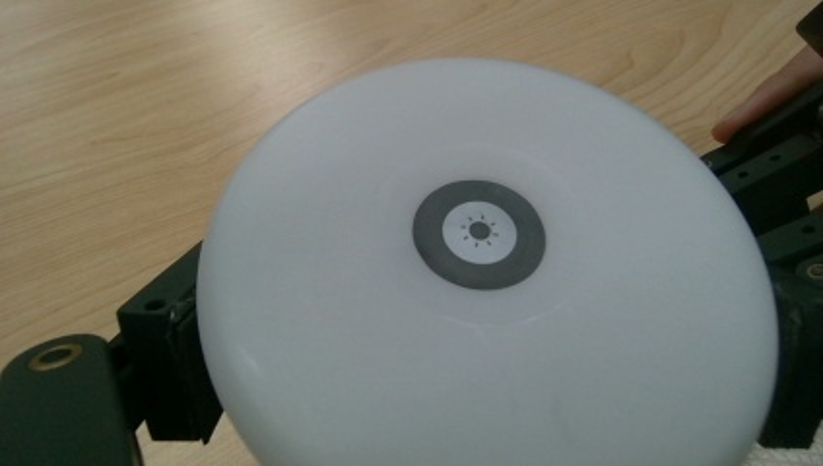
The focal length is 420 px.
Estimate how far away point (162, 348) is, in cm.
6.8
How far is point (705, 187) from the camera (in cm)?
7.0
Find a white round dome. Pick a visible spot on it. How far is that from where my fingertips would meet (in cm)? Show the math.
Where the fingertips would meet: at (447, 261), depth ≈ 11.4 cm
White round dome: at (486, 292), depth ≈ 6.1 cm
Forward = object depth - fingertip depth = 6.1 - 11.4 = -5.3 cm
Right of the fingertips ≈ 0.1 cm
Down from the fingertips ≈ 0.1 cm
Straight-line distance = sqrt(forward^2 + right^2 + down^2) = sqrt((-5.3)^2 + 0.1^2 + 0.1^2) = 5.3 cm
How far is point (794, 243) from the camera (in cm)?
12.3
